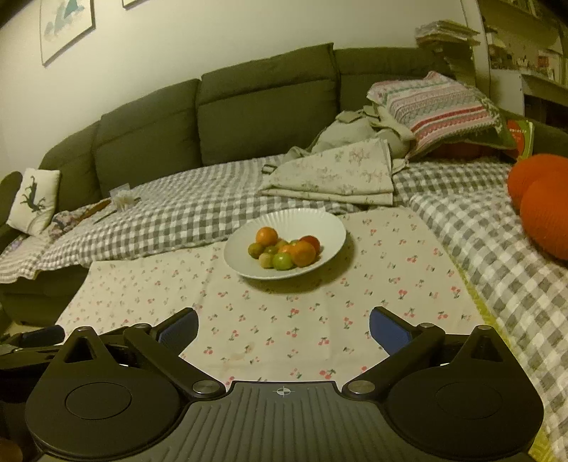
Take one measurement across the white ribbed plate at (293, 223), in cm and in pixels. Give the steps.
Real span ≈ 20.9 cm
Edges: (225, 260), (344, 227)
Apparent span = √((344 - 225)² + (260 - 227)²) = 123 px
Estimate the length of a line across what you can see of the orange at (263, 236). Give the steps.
Real span ≈ 4.0 cm
Edges: (255, 236), (278, 236)
Apparent span = 278 - 255 = 23 px
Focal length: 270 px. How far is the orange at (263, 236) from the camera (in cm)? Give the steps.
Distance = focal length × real span / apparent span = 270 × 4.0 / 23 = 47.0 cm
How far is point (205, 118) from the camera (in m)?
0.971
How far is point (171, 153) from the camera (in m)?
0.989
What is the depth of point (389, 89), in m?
0.647
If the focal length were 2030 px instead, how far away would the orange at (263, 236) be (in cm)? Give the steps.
Distance = focal length × real span / apparent span = 2030 × 4.0 / 23 = 353.0 cm
